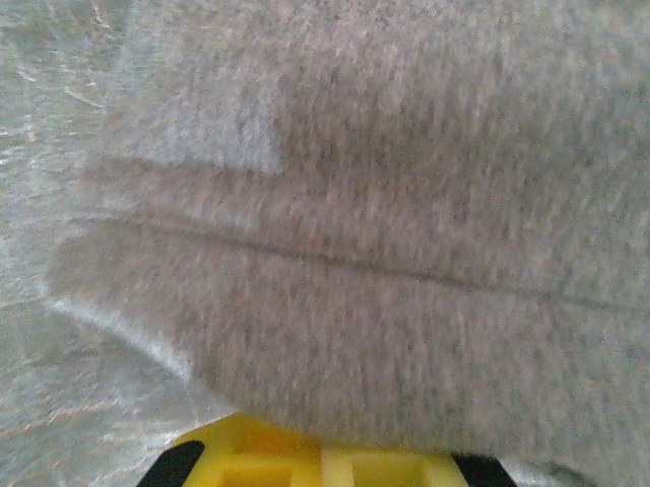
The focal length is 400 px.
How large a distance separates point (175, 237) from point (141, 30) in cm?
5.2

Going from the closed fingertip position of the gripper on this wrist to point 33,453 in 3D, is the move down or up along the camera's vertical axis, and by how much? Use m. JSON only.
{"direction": "down", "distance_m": 0.021}

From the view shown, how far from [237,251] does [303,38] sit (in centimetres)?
5.8

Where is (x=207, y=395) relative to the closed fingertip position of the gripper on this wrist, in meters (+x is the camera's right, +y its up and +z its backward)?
(-0.034, -0.009, -0.021)

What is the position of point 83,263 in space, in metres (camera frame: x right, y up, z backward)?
(-0.060, -0.005, -0.101)

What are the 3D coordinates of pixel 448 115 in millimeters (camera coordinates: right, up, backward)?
(33, 34, -103)

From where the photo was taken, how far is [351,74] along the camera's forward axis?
0.339 feet

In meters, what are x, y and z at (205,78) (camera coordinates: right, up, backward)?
(-0.029, 0.043, -0.102)

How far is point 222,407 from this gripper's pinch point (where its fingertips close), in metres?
0.039

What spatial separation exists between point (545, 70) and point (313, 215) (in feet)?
0.242

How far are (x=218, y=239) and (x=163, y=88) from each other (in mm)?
41

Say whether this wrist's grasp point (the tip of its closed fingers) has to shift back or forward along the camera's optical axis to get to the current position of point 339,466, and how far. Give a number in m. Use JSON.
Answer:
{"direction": "back", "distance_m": 0.037}

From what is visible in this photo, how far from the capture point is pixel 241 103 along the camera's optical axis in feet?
0.337

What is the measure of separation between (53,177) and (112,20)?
0.041m

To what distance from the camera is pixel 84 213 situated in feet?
0.330

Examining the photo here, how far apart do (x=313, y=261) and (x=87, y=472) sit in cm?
8.6

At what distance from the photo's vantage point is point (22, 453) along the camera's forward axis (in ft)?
0.344

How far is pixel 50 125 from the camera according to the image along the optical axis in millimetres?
96

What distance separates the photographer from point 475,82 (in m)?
0.104

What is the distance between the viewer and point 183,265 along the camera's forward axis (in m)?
0.101

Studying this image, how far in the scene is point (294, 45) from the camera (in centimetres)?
10.4

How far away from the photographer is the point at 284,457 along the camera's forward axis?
60 mm
